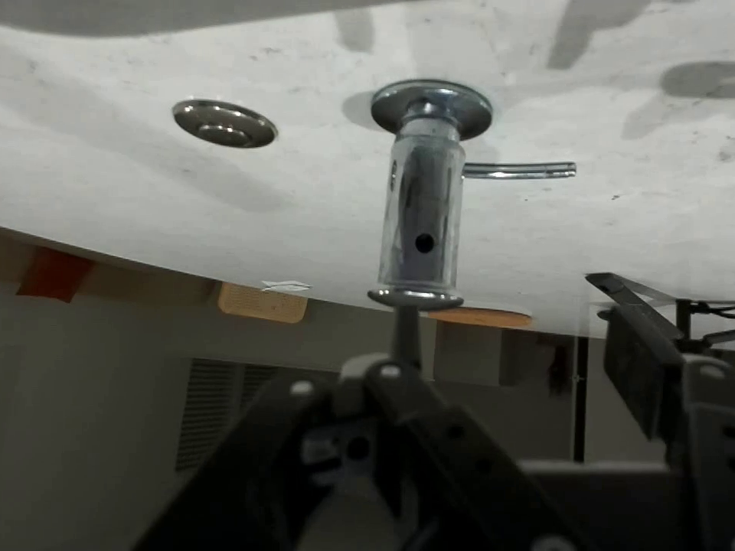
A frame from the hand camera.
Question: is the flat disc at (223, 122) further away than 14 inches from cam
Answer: No

